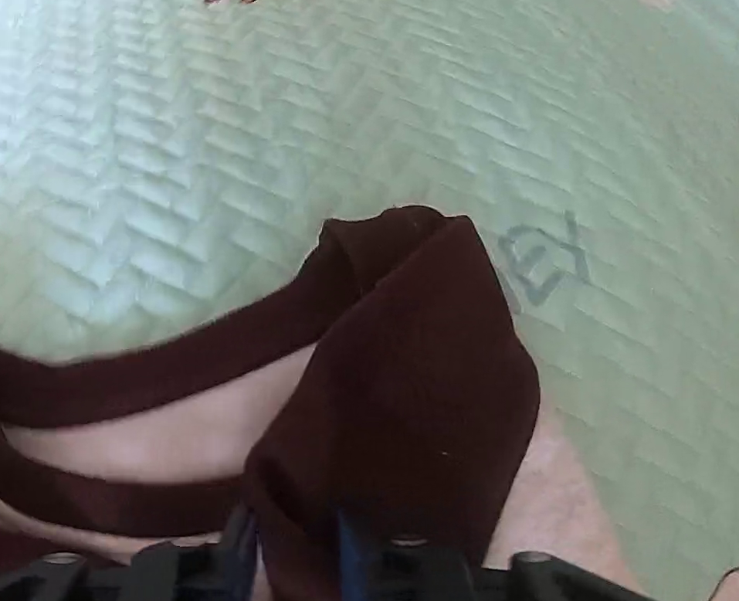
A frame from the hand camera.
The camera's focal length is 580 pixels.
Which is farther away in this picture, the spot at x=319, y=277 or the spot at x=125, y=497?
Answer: The more distant is the spot at x=319, y=277.
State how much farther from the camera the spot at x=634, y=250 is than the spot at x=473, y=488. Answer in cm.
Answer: It's 9.9 cm deeper.
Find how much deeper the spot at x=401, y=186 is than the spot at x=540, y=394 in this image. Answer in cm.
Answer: Just about 6.2 cm.
